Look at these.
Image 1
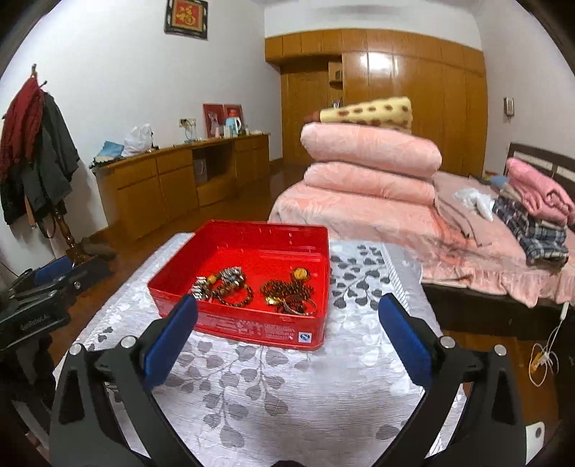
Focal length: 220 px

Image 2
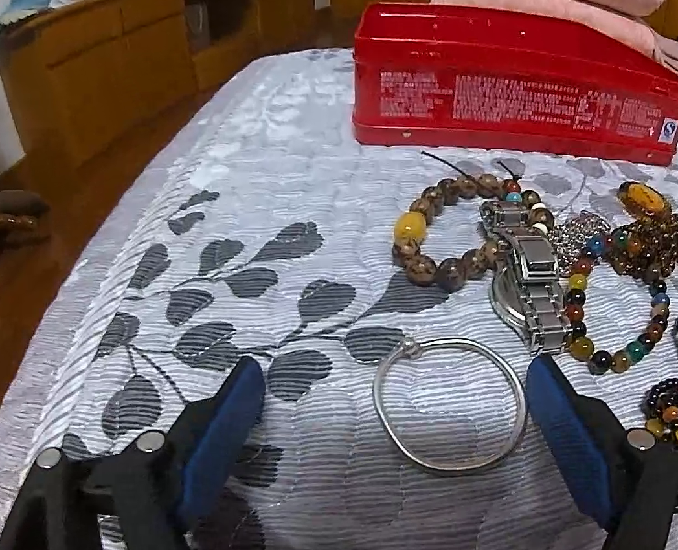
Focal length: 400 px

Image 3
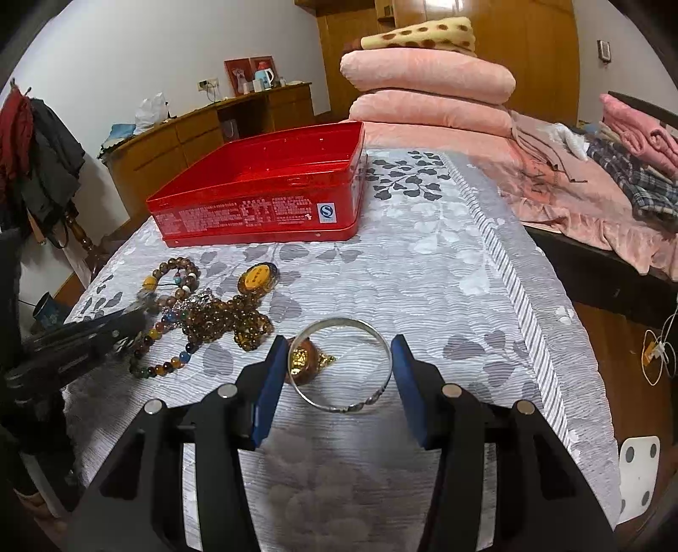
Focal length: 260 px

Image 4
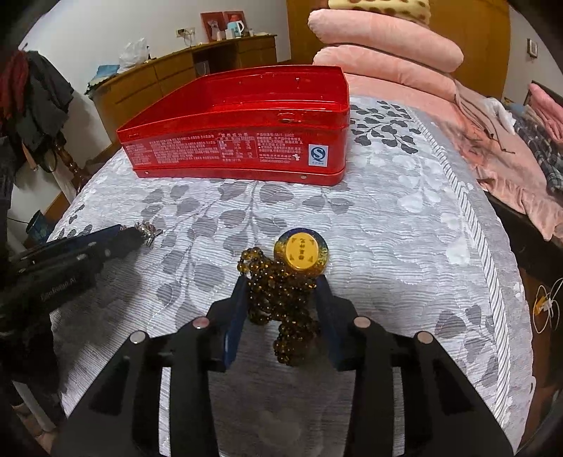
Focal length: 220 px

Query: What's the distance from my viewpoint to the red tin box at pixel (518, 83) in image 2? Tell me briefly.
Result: I'd estimate 197 mm.
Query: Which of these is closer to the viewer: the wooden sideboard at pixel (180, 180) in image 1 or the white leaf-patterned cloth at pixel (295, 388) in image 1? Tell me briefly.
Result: I'd say the white leaf-patterned cloth.
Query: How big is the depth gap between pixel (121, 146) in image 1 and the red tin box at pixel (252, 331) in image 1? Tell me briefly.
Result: Around 1074 mm deeper.
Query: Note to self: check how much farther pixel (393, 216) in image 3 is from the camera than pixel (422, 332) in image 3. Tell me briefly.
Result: About 104 mm further away.
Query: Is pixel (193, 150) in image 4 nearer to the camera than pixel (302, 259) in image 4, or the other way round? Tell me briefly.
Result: pixel (302, 259) in image 4
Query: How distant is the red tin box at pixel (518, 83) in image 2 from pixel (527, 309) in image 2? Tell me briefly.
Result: 148 mm or so.
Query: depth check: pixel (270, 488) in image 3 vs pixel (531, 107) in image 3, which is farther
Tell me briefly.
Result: Pixel (531, 107) in image 3 is the farther one.
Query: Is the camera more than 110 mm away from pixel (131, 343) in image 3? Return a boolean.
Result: True
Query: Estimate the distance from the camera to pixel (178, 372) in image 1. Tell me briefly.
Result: About 210 mm from the camera.
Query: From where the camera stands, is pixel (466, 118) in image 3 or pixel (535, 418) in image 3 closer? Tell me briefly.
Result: Looks like pixel (535, 418) in image 3.
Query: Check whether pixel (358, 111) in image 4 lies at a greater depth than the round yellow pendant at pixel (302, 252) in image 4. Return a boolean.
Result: True
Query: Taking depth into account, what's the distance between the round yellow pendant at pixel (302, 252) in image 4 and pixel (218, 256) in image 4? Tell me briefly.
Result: They're about 57 mm apart.
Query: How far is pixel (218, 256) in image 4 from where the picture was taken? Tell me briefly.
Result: It's 143 mm away.
